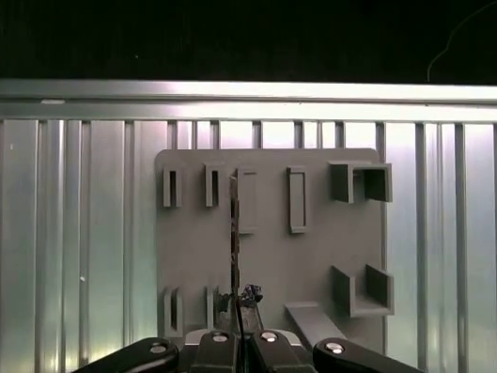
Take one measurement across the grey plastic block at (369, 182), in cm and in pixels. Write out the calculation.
True size ≈ 5.0 cm
Endpoints: (331, 182), (391, 182)
Apparent size = 391 - 331 = 60 px
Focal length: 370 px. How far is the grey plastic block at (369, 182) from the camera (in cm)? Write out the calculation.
Depth = focal length × true size / apparent size = 370 × 5.0 / 60 = 30.8 cm
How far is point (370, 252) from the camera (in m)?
0.344
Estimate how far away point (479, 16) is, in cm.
120.2
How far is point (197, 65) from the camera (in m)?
1.149
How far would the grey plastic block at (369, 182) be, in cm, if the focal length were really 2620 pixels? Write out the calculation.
Depth = focal length × true size / apparent size = 2620 × 5.0 / 60 = 218.3 cm
